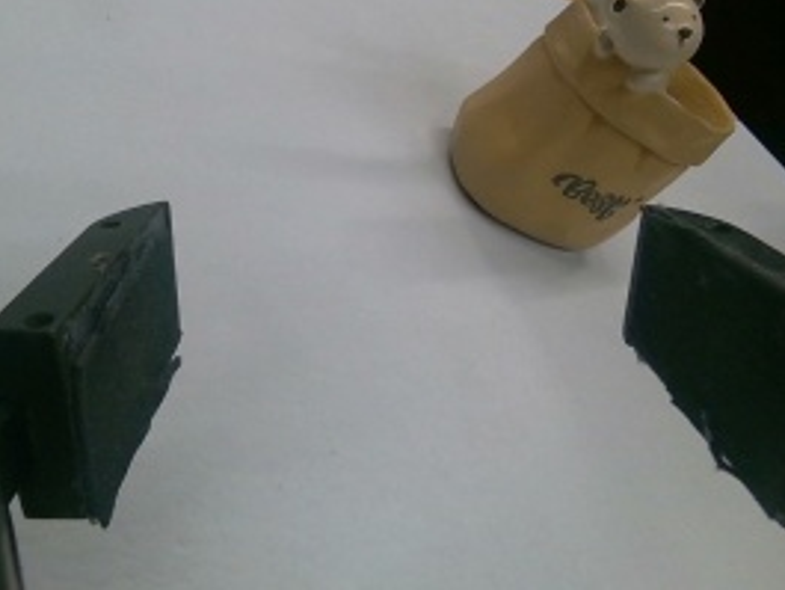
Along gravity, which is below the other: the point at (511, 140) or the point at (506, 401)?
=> The point at (506, 401).
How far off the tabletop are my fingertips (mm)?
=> 58 mm.
